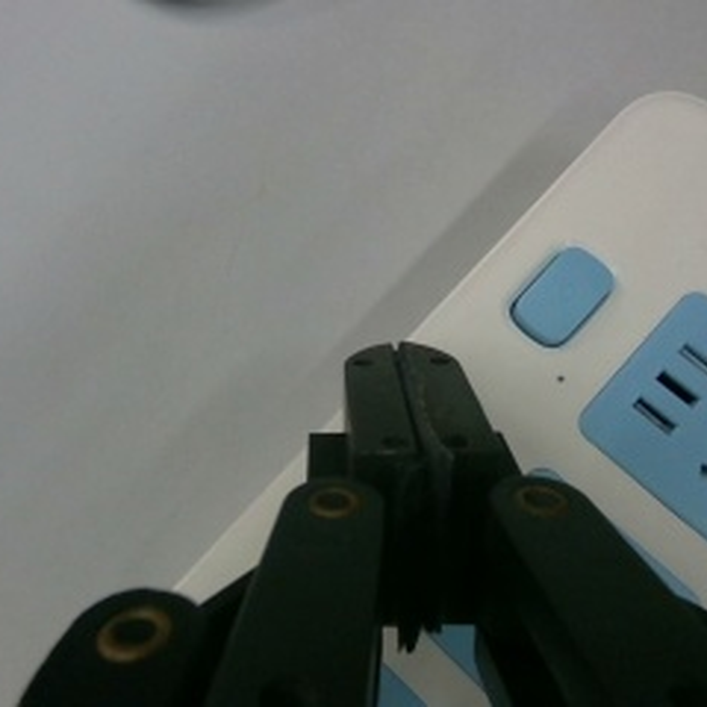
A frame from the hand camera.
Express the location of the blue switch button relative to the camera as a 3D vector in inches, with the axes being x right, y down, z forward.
(1.5, -0.4, 4.6)
